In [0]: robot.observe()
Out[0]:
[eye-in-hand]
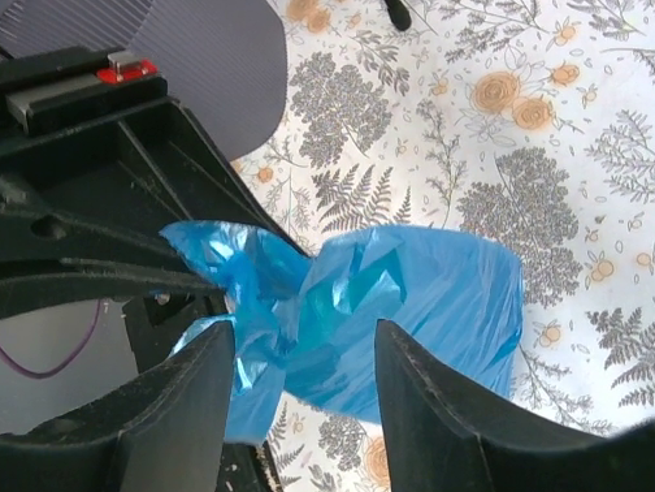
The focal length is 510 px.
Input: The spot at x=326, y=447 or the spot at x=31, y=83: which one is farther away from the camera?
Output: the spot at x=326, y=447
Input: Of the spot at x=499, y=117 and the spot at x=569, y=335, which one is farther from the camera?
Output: the spot at x=499, y=117
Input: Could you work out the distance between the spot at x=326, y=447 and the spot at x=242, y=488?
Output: 10.6cm
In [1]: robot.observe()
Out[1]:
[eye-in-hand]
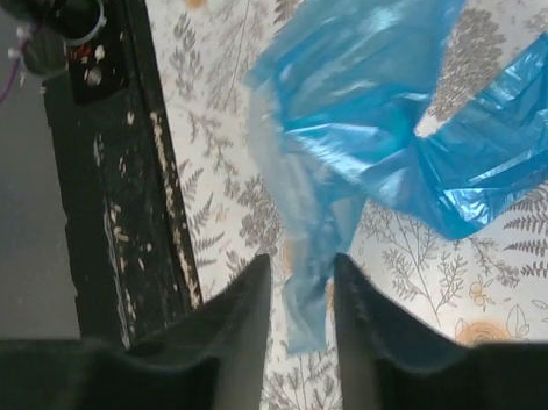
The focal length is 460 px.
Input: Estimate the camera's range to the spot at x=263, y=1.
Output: 49.1cm
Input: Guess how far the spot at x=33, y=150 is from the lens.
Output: 55.7cm
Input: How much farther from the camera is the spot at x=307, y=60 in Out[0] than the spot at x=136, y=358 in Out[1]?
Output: 51.1cm
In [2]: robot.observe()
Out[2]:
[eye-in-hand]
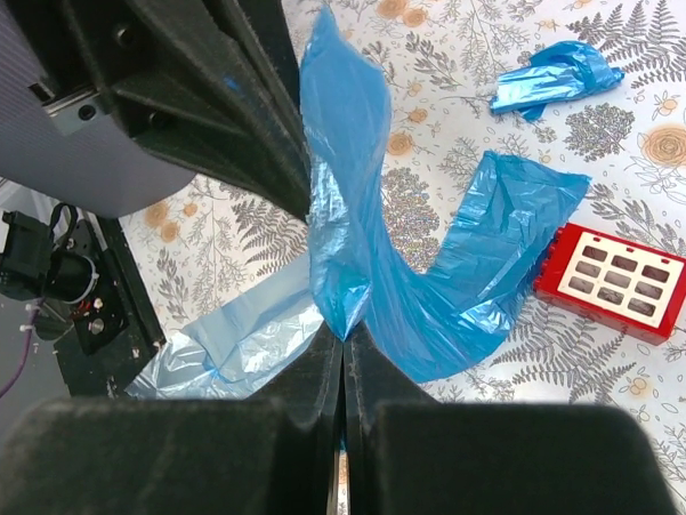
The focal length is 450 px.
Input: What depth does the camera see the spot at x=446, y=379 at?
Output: 39.3cm
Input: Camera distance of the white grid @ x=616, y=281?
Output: 34.2cm
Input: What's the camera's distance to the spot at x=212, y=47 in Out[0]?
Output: 47.8cm
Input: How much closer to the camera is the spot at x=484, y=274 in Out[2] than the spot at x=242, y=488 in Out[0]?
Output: 8.0cm
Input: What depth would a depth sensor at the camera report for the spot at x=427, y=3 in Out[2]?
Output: 54.6cm
